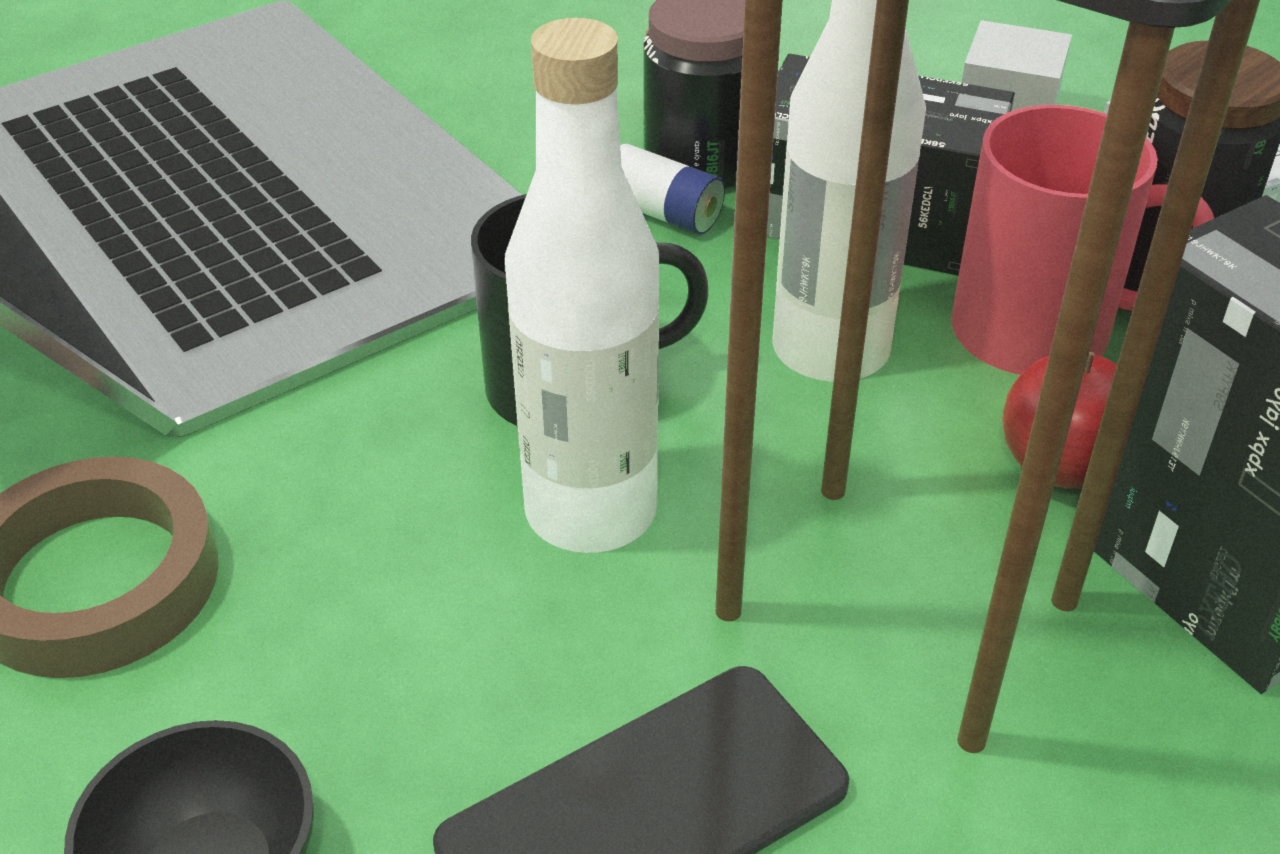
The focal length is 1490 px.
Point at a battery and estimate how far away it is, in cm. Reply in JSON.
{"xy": [673, 190], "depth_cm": 81.0}
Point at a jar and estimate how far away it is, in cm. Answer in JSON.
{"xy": [694, 83], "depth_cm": 80.5}
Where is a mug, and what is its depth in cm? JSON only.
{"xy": [1039, 233], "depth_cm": 68.4}
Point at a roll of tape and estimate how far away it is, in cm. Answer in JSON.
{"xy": [123, 617], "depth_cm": 59.6}
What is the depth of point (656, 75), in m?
0.82
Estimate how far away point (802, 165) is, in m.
0.67
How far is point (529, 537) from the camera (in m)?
0.66
